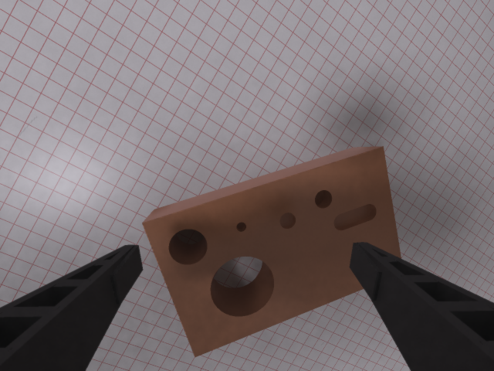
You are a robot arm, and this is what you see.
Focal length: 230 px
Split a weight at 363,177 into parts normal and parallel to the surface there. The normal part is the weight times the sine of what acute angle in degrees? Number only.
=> 90
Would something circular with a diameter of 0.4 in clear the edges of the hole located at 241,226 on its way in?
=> no
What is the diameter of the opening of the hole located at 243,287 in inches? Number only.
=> 1.4
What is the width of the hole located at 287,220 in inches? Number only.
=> 0.4
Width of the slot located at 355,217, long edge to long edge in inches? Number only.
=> 0.4
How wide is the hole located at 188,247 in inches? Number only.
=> 0.8
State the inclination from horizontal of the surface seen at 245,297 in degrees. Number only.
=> 90
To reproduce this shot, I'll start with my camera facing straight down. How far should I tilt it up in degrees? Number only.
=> 13
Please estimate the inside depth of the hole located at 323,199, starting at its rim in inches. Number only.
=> 0.3
